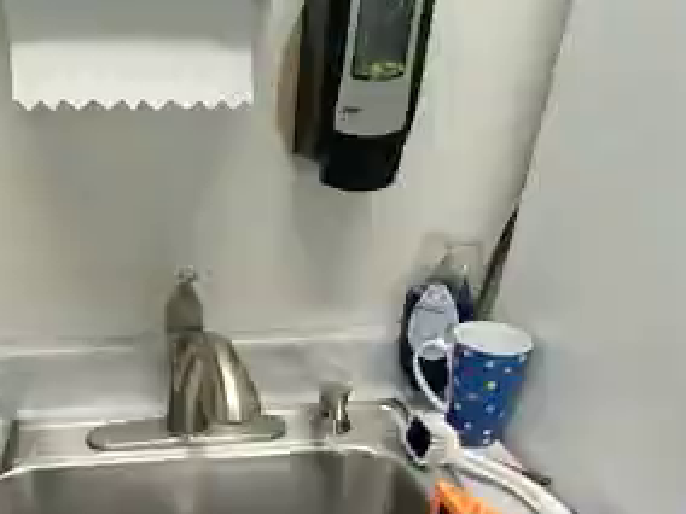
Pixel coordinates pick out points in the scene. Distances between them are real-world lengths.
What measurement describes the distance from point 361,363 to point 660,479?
38.2 centimetres

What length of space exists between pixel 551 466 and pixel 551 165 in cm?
34.3

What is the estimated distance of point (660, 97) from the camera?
0.622 m

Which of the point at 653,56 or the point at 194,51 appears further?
the point at 653,56

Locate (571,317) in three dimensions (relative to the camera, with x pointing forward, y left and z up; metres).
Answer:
(0.703, -0.239, -0.072)

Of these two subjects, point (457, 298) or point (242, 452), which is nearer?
point (242, 452)

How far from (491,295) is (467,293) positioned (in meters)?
0.055

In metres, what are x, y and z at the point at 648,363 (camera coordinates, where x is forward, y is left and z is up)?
(0.603, -0.273, -0.104)

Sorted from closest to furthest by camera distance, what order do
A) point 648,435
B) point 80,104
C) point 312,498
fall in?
point 80,104 → point 648,435 → point 312,498

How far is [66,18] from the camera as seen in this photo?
1.503ft

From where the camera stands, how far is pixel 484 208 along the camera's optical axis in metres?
0.855

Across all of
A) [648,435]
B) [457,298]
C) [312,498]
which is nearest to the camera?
[648,435]

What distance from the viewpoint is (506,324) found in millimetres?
810

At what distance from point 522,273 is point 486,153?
0.161 meters

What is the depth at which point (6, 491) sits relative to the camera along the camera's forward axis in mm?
575

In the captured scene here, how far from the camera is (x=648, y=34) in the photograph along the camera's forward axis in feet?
2.100

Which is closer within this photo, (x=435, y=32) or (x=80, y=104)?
(x=80, y=104)

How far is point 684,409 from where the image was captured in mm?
563

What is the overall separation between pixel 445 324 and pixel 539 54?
329 millimetres

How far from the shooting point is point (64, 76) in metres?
0.461

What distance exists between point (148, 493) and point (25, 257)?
0.342 m

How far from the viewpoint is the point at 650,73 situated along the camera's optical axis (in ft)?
2.085

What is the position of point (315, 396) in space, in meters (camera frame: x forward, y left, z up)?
(0.834, 0.038, -0.203)
